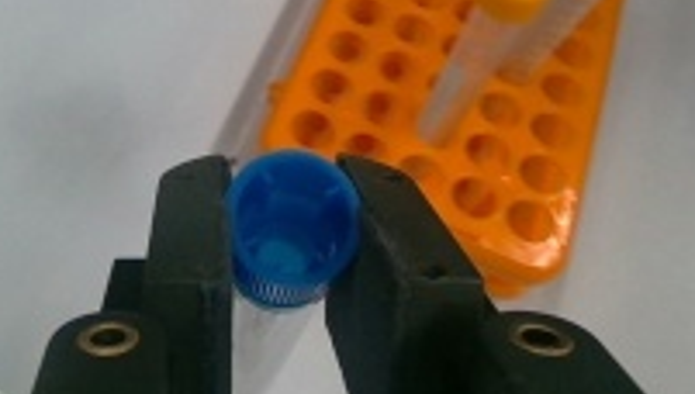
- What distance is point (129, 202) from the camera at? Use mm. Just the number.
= 317
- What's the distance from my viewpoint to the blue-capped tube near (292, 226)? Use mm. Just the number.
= 93
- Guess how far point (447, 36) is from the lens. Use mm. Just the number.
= 335
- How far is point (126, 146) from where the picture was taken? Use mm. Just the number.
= 328
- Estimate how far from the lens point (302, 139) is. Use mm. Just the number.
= 303
